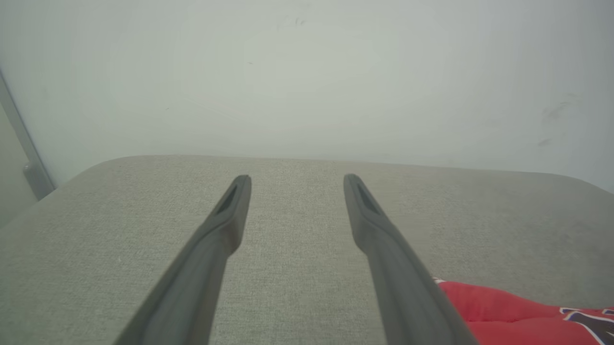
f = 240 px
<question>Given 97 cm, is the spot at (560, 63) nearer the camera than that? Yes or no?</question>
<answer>Yes</answer>
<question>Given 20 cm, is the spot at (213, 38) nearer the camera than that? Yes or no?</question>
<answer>No</answer>
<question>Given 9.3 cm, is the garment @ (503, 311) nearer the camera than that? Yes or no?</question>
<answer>No</answer>
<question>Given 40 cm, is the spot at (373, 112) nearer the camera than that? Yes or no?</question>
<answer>No</answer>
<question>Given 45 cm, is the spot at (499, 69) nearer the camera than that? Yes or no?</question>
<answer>No</answer>
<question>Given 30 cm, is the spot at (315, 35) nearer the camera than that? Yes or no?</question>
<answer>No</answer>
